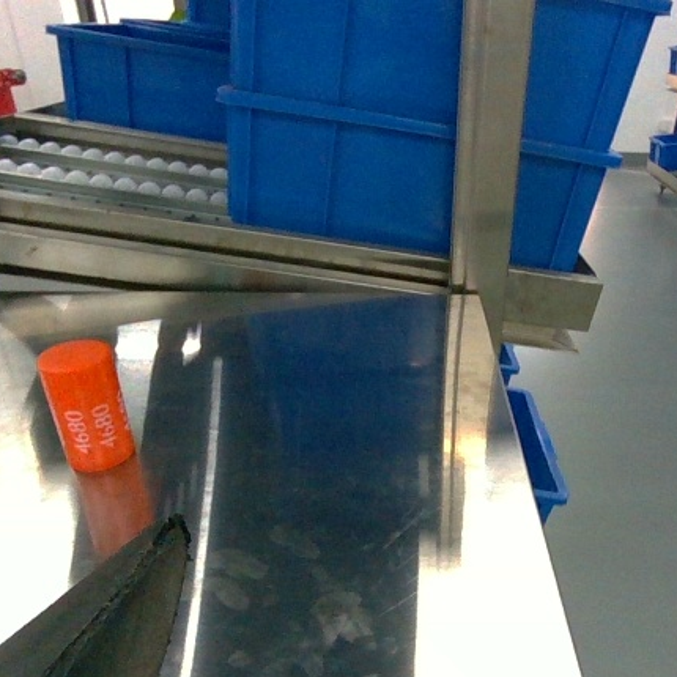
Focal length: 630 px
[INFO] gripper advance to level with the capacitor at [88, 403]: 0.279 m
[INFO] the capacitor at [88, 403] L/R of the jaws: left
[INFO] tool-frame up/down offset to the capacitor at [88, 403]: 0.147 m down
